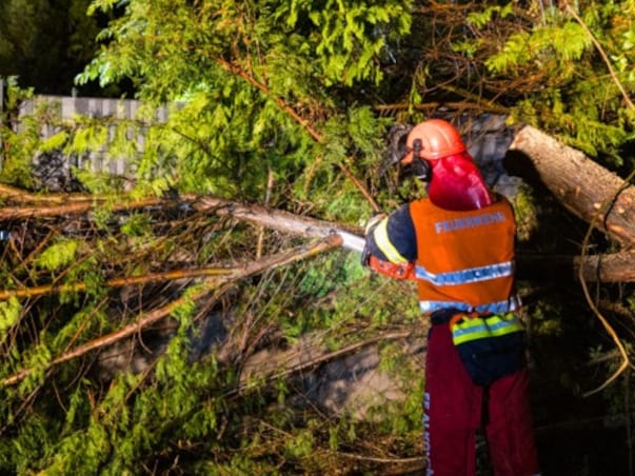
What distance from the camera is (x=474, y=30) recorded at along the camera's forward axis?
482 centimetres

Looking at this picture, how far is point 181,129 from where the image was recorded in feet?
13.2

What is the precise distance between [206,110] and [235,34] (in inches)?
17.6

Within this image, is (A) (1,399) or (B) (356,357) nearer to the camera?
(A) (1,399)

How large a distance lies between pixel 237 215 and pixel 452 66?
5.64ft

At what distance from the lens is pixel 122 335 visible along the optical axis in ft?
13.5

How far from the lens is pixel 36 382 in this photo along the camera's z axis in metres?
4.06

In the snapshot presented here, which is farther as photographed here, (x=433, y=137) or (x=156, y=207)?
(x=156, y=207)

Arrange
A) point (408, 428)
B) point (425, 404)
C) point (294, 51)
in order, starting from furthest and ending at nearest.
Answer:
point (408, 428) → point (294, 51) → point (425, 404)

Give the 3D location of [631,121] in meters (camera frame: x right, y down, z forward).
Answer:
(1.72, -0.64, 4.32)

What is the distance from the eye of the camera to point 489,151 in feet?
17.1

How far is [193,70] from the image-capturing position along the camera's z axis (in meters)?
3.76

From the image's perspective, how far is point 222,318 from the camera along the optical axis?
14.8 feet

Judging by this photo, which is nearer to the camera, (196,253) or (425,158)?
(425,158)

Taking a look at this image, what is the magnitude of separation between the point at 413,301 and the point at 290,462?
1.24m

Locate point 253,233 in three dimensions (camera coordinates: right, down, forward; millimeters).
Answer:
(-353, -26, 4299)

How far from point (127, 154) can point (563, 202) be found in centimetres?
225

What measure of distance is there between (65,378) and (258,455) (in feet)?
4.03

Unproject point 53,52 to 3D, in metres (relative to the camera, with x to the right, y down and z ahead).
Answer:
(-2.94, -2.06, 8.64)

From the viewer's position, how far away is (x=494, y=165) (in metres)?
5.37

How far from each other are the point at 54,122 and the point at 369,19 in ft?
5.94

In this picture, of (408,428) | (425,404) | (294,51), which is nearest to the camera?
(425,404)

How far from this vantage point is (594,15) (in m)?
4.37
